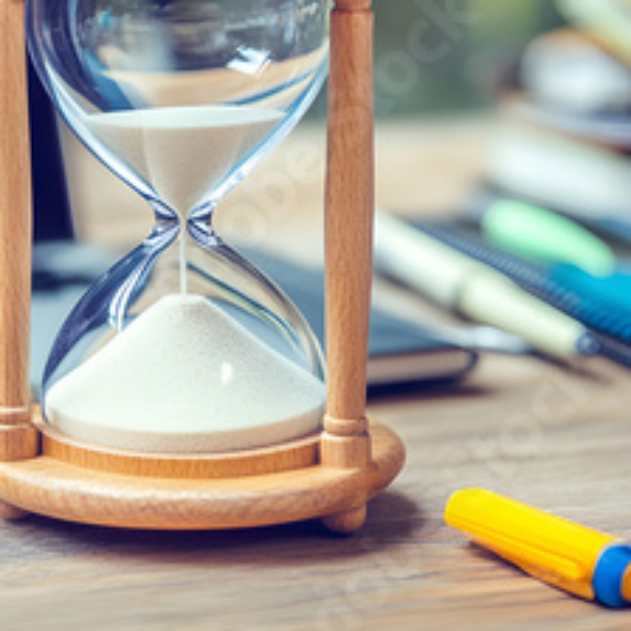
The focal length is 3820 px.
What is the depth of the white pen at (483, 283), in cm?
100.4
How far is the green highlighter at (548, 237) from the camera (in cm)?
105.4
